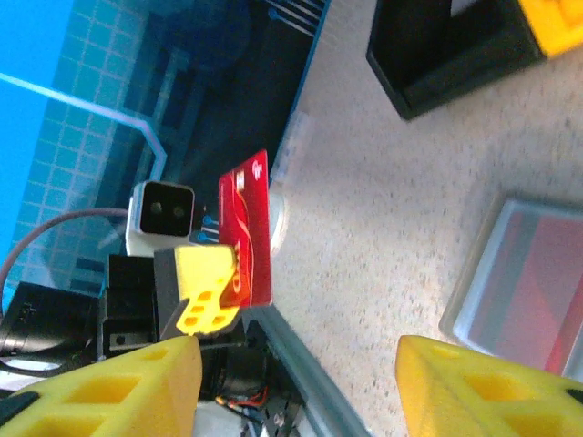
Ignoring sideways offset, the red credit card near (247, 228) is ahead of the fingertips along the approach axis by 113 millimeters.
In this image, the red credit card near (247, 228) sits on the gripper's left.
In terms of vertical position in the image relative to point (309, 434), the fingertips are further up.
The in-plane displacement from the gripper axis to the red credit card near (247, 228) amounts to 28 millimeters to the left and 21 millimeters down.
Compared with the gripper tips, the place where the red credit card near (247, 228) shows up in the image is higher.
